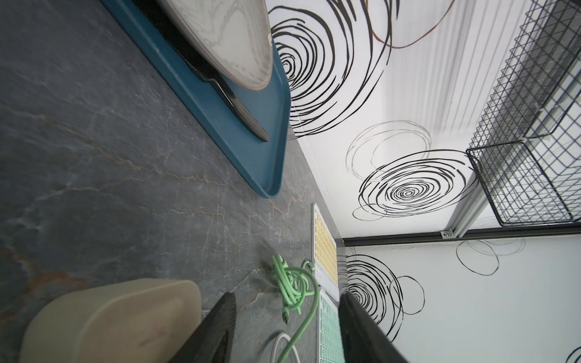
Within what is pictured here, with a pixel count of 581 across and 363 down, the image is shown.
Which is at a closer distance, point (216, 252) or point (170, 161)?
point (170, 161)

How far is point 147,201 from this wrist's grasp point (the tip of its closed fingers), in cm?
8.6

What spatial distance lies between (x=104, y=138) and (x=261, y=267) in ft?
0.524

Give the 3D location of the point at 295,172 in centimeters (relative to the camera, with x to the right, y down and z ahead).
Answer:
(1.1, -1.8, 35.6)

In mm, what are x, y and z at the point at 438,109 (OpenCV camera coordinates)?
(289, -135, 391)

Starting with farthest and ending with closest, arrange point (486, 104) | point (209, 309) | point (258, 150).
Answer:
point (486, 104) → point (258, 150) → point (209, 309)

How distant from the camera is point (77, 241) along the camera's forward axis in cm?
7.8

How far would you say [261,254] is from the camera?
0.208 m

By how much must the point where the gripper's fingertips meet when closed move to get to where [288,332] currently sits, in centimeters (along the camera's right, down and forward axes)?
(0.0, 11.7, 14.7)

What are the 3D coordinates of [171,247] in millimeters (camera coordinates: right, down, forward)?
(-67, 34, 115)

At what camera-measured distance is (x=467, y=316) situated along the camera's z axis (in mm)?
666

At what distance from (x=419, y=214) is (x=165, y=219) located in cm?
79.8

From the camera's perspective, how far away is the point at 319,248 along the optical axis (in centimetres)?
41.7

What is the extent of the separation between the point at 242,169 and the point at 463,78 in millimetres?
407

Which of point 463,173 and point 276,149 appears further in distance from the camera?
point 463,173

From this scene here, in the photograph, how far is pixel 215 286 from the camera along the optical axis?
0.143 metres

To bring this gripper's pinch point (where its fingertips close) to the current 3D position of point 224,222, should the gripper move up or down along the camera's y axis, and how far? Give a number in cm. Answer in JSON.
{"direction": "up", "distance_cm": 2.1}

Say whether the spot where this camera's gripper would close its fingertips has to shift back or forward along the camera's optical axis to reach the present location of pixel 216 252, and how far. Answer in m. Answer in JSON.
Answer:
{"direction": "forward", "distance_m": 0.053}

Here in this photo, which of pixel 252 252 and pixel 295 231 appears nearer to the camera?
pixel 252 252

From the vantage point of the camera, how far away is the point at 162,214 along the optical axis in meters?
0.113

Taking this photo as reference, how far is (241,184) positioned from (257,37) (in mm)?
155

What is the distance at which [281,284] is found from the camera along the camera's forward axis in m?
0.189

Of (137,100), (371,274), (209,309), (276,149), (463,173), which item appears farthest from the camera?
(371,274)

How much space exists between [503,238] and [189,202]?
1054 millimetres

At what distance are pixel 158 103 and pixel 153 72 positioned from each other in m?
0.017

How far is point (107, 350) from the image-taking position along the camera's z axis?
0.061 m

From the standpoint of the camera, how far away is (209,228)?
5.72 inches
